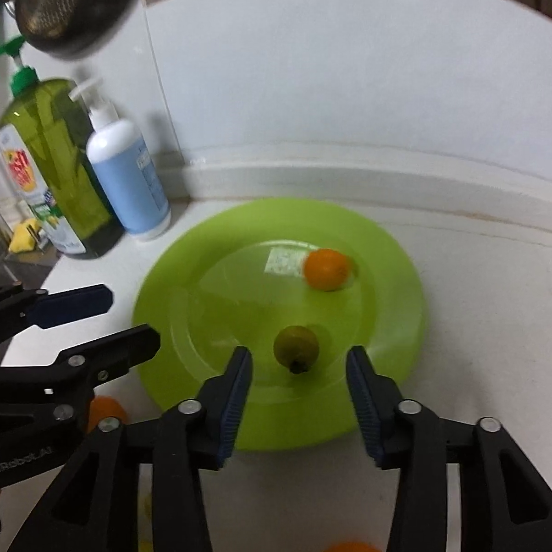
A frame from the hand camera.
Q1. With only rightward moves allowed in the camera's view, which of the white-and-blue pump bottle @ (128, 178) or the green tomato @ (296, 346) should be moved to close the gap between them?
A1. the white-and-blue pump bottle

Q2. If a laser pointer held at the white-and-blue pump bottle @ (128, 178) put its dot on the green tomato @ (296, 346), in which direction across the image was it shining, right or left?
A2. right

